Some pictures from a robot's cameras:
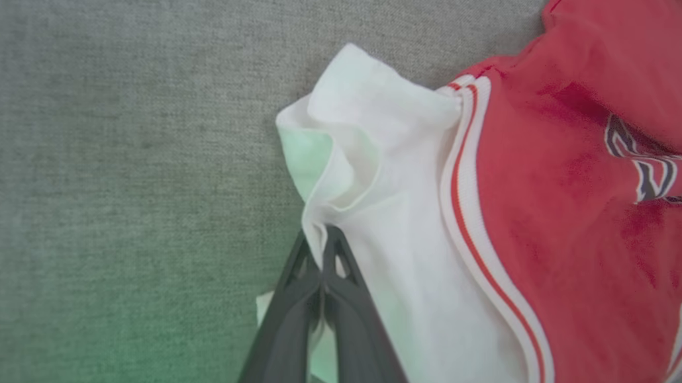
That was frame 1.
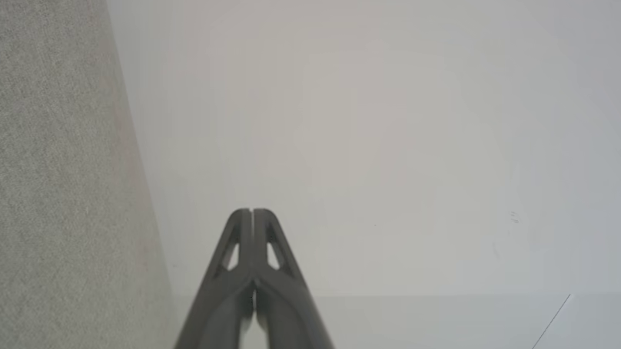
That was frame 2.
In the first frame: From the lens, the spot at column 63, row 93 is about 10.1cm away.
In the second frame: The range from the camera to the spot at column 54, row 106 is 21.0cm.
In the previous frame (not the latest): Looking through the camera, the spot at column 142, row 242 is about 10.5cm away.
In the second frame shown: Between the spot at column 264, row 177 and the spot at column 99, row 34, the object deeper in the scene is the spot at column 264, row 177.
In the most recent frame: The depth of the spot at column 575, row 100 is 60.2cm.
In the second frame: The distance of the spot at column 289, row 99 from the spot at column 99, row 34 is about 32.0cm.
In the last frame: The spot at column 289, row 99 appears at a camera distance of 57.0cm.
